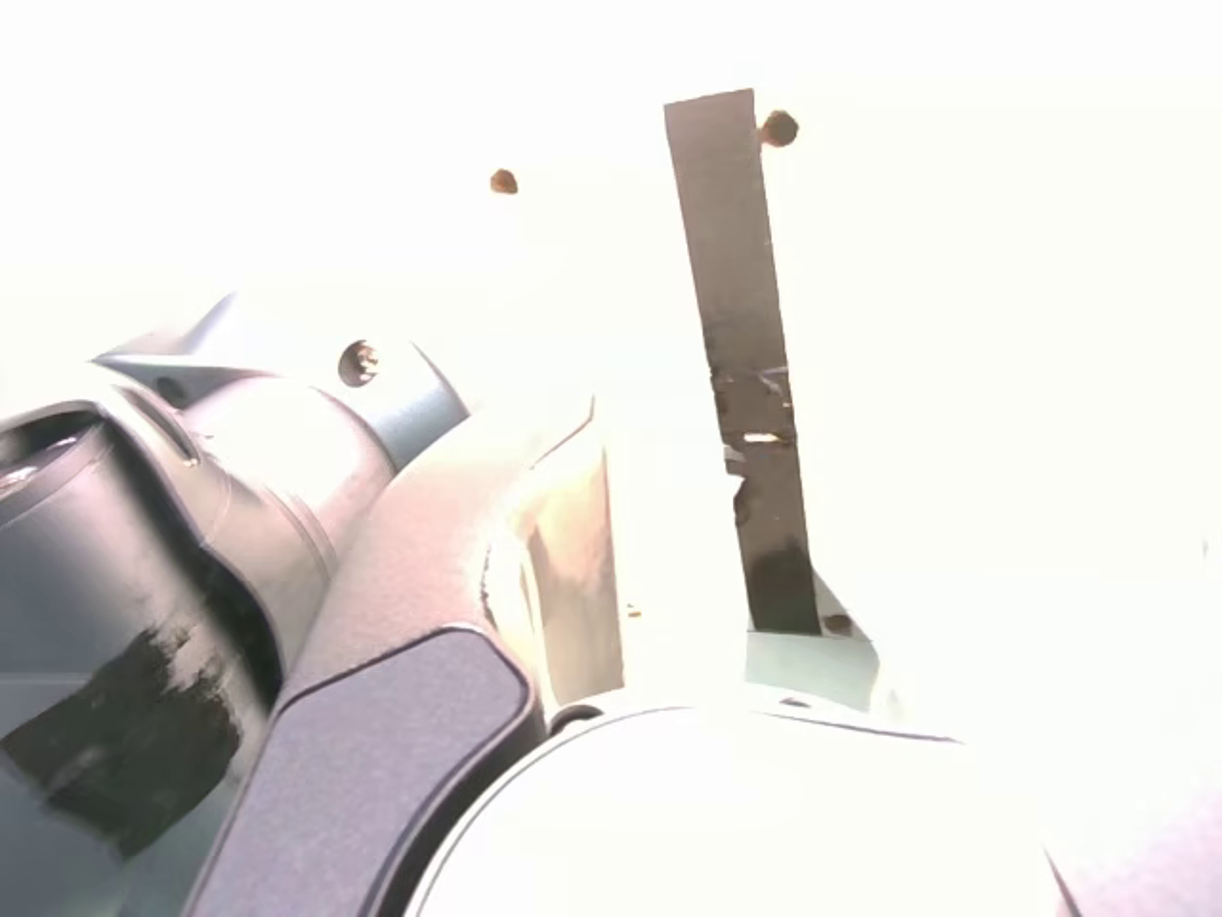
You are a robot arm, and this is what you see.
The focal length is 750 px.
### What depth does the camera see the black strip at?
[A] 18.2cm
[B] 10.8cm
A

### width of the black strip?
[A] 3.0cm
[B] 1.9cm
B

